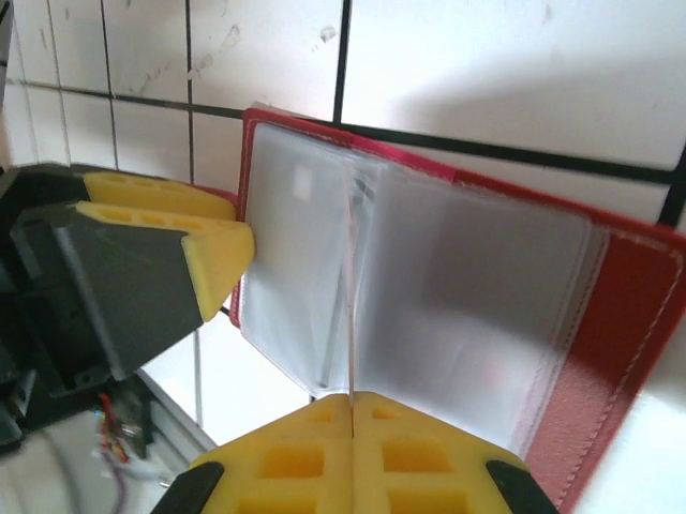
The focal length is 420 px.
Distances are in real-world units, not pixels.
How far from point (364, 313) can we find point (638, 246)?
0.079 m

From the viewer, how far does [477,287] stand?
11.7 cm

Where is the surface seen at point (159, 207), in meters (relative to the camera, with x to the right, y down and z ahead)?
(-0.079, -0.023, 0.181)

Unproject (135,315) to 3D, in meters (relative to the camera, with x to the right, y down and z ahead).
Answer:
(-0.069, 0.018, 0.141)

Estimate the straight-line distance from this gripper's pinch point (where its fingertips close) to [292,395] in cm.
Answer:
11.2

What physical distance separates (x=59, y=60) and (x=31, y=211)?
261 mm

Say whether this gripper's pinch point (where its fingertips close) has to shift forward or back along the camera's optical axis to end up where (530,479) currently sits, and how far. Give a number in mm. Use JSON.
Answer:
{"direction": "back", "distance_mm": 35}

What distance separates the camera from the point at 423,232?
0.124 m

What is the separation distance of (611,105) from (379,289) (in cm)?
7.8

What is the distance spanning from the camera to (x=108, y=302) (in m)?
0.135

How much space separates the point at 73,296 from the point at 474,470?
0.427 ft

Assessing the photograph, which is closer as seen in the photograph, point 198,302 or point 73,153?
point 198,302

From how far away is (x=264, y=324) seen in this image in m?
0.185

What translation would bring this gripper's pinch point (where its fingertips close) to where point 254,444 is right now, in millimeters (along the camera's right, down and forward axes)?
(-16, -4, -24)

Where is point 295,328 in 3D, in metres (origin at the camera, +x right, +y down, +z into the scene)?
(-0.019, 0.027, 0.169)

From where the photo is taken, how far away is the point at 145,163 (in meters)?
0.255

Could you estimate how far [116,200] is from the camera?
0.173 m

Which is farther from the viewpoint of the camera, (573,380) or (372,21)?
(372,21)

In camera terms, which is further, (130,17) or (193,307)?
(130,17)

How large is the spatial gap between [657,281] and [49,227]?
0.522ft

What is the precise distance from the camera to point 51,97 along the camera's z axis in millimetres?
349

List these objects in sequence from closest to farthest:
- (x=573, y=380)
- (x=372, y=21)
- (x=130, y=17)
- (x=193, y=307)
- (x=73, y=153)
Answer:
(x=573, y=380) → (x=372, y=21) → (x=193, y=307) → (x=130, y=17) → (x=73, y=153)

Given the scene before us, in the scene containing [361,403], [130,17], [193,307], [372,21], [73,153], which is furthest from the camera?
[73,153]

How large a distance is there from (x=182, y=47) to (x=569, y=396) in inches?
8.50

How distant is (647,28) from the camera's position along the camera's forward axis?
0.284 feet

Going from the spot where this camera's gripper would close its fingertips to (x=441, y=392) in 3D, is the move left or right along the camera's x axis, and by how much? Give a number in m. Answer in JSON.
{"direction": "right", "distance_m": 0.028}

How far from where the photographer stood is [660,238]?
90 mm
